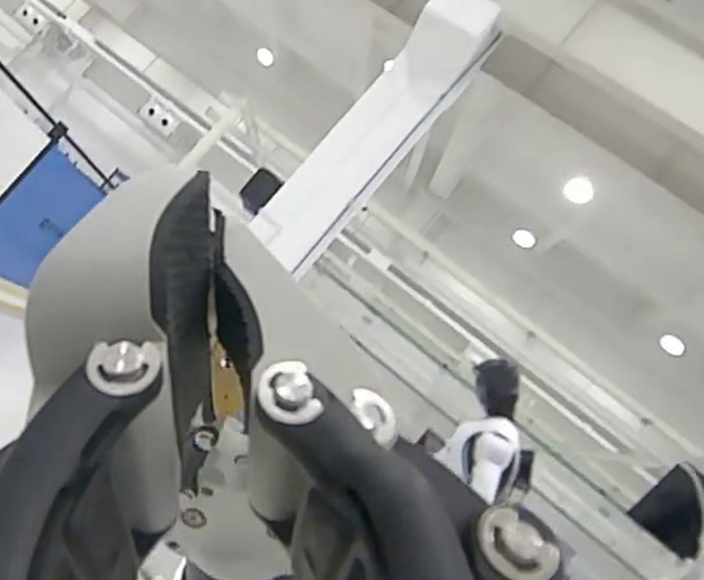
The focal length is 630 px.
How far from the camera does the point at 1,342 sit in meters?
3.149

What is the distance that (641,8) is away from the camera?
23.395ft

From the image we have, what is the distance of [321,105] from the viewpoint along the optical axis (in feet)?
29.175

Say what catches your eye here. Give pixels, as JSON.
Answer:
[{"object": "key", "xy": [228, 379]}]

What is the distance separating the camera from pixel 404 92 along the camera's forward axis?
7.165m

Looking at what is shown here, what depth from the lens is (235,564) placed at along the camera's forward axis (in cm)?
29.3
